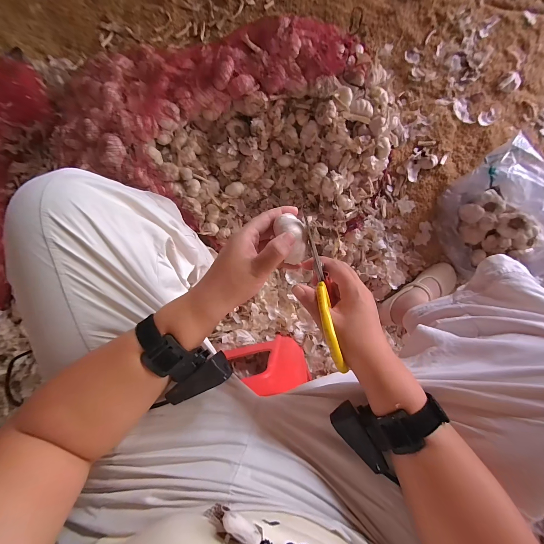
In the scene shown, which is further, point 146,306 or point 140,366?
point 146,306

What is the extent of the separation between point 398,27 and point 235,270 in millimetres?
953

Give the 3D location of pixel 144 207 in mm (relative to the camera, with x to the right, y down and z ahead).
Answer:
(-191, -96, 380)

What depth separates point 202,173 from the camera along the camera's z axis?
0.658 metres

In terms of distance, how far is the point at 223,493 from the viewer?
245 mm

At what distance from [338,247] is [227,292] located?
19.86 inches

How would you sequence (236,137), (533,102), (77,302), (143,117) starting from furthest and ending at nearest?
(533,102)
(236,137)
(143,117)
(77,302)

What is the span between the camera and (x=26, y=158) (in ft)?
2.292

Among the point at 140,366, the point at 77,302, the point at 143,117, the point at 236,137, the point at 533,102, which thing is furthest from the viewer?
the point at 533,102

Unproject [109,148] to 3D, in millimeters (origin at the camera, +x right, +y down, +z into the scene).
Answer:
(-350, -265, 548)

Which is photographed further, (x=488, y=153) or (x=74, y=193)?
(x=488, y=153)

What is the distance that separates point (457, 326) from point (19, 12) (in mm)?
1392

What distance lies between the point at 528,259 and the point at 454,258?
0.154 m

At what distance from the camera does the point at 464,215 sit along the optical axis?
0.677m

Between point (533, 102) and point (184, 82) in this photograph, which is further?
point (533, 102)

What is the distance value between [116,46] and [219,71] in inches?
17.87

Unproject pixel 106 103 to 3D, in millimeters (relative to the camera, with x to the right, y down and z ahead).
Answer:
(-354, -359, 544)

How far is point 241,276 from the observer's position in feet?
0.826

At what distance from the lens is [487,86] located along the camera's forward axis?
2.370 feet

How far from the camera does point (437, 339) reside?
1.186ft

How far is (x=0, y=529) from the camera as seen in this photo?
0.520 ft

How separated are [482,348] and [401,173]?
0.572 m

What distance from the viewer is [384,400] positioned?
0.254m
